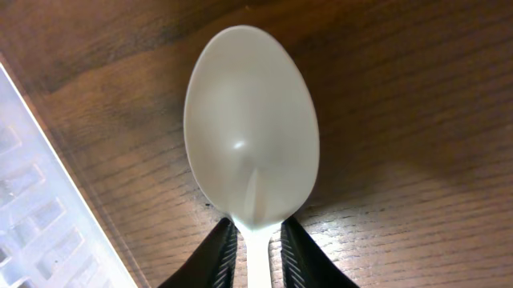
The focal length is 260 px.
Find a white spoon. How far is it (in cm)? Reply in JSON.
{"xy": [250, 127], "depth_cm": 7.7}
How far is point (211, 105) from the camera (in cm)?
7.6
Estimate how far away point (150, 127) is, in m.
0.087
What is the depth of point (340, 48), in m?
0.069
